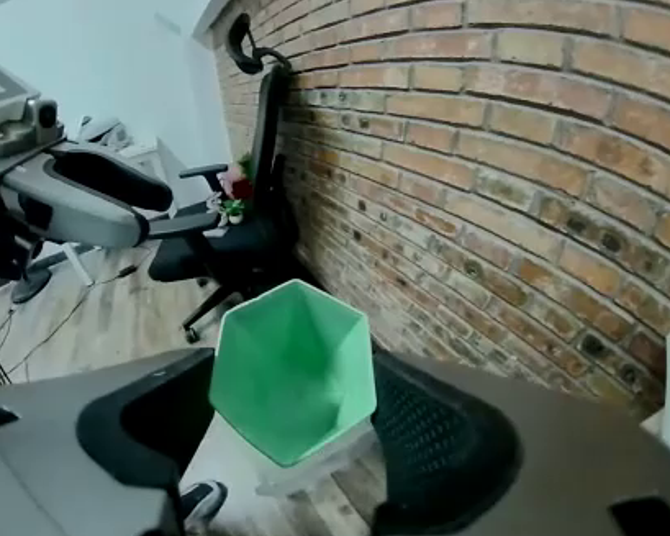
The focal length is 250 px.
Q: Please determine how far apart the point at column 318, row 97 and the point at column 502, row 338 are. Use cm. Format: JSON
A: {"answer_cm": 82.5}
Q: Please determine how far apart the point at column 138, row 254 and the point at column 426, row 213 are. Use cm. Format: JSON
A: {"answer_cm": 197.6}
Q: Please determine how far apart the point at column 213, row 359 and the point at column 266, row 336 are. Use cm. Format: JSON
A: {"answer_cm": 2.5}
